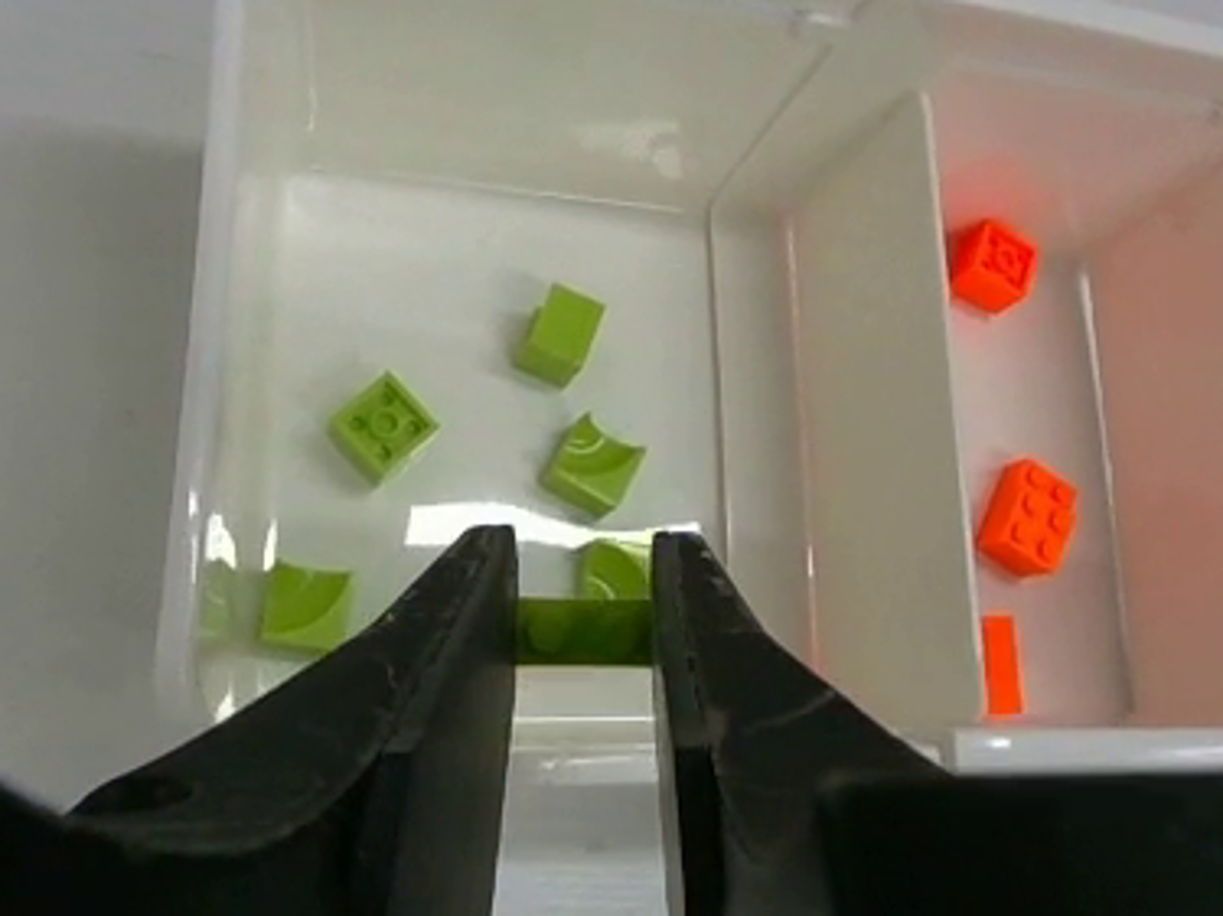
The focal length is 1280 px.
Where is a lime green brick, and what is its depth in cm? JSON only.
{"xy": [614, 572], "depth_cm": 27.3}
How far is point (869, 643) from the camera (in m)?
0.265
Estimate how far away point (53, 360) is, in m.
0.256
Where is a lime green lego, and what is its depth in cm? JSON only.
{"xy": [379, 431], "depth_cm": 26.0}
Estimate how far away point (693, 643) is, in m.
0.104
